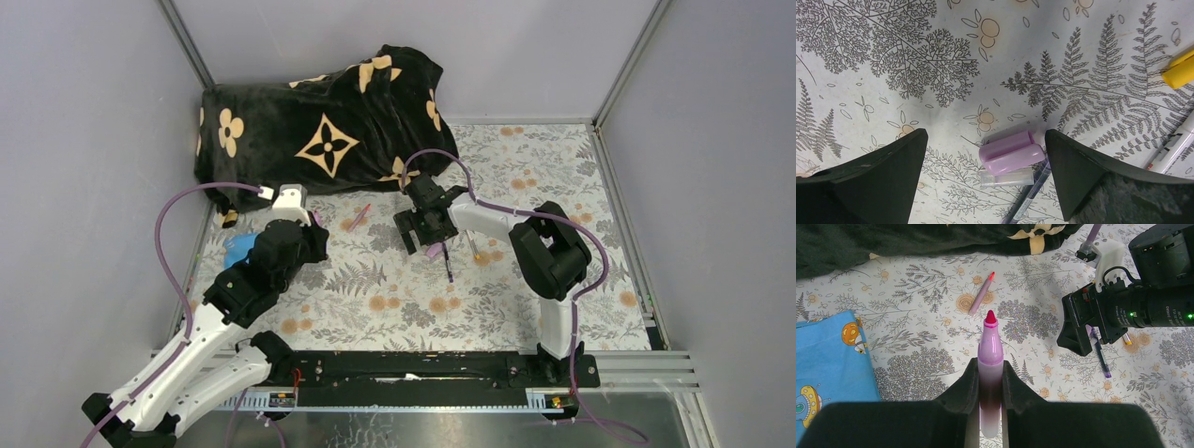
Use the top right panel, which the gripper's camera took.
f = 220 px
Q1. Is the target, the dark blue pen at (x=1028, y=194), left or right of where the fingers are?
A1. right

Q2. How far forward must the end effector still travel before its fingertips come level with the yellow cap at (x=1182, y=70)?
A2. 1.0 centimeters

Q3. I need to know which of the lilac cap at (x=1007, y=153) and the white pen at (x=1174, y=146) is closer to the gripper fingertips.
A3. the lilac cap

